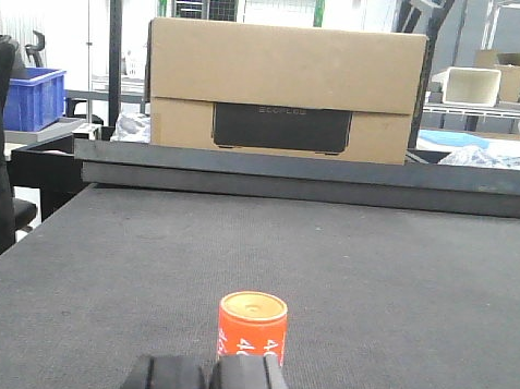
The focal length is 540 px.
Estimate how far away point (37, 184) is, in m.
1.335
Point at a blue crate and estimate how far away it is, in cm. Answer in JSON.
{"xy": [33, 99], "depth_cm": 151.0}
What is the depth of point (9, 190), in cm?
108.2
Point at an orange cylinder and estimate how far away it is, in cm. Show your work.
Location: (252, 329)
Edges: (218, 322), (286, 329)
Span in the image = sqrt((286 - 218)**2 + (329 - 322)**2) = 68 px
Physical span ~ 4.4 cm
Depth = focal length * physical span / span in the image = 540 * 4.4 / 68 = 34.9 cm
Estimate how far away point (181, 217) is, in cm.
81.8
